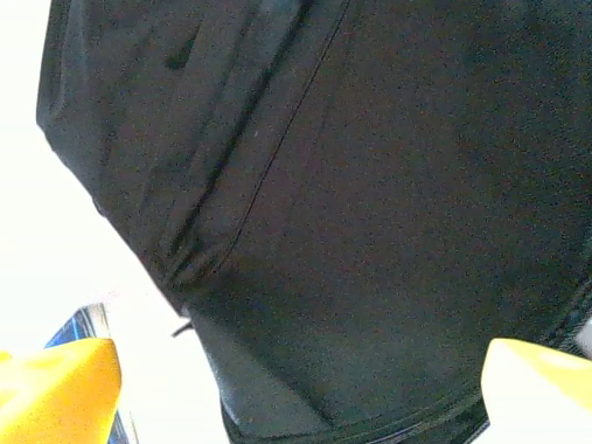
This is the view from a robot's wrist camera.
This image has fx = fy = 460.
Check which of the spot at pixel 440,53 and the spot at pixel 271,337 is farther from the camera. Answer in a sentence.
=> The spot at pixel 271,337 is deeper.
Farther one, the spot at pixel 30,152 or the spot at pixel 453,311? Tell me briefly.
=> Probably the spot at pixel 30,152.
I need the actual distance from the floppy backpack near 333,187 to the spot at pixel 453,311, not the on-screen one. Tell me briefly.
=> ~0.085 m
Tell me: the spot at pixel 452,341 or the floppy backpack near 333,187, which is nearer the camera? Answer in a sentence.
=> I'd say the spot at pixel 452,341.
